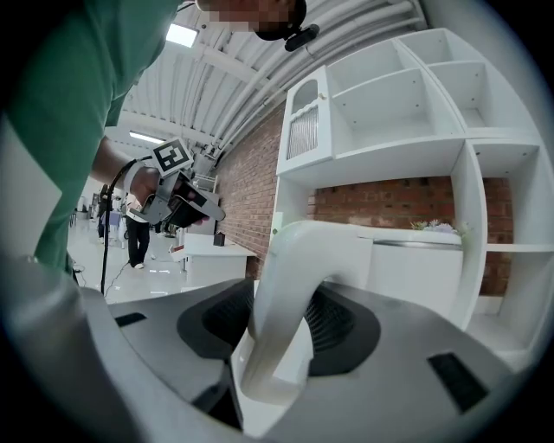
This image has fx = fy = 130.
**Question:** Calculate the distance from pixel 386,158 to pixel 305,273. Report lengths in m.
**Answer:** 0.48

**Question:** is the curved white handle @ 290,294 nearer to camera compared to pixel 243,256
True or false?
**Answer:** true

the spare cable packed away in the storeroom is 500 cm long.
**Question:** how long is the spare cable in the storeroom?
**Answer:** the spare cable is 500 cm long.

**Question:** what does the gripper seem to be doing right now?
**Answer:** it seems to be gripping a curved white object between its two fingers.

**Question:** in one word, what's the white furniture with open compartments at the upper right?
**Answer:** shelf

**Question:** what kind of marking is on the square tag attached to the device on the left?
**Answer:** it has a blocky black and white pattern, like a fiducial marker.

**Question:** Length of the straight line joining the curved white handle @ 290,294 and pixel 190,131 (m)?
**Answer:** 3.64

